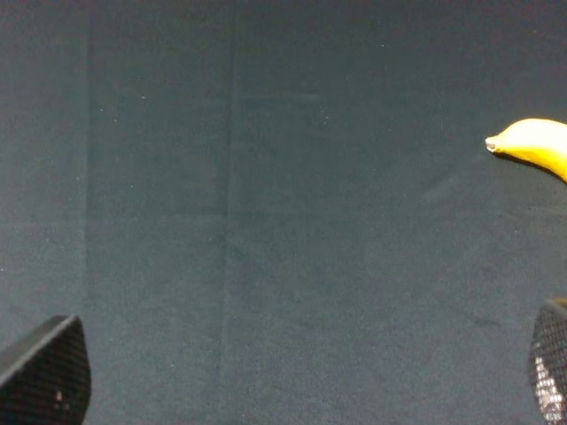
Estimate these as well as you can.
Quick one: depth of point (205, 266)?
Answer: 38.4 centimeters.
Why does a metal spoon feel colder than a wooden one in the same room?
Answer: Metal conducts heat away from your hand faster than wood does.
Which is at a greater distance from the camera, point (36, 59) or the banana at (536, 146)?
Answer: Point (36, 59).
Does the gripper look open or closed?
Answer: The gripper looks open, with its two fingers far apart.
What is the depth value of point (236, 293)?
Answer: 37.3 centimeters.
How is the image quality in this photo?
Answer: A bit grainy and soft
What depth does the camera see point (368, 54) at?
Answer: 50.3 centimeters.
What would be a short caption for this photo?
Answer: Wrist camera view over dark cloth
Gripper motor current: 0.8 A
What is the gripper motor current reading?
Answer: 0.8 A
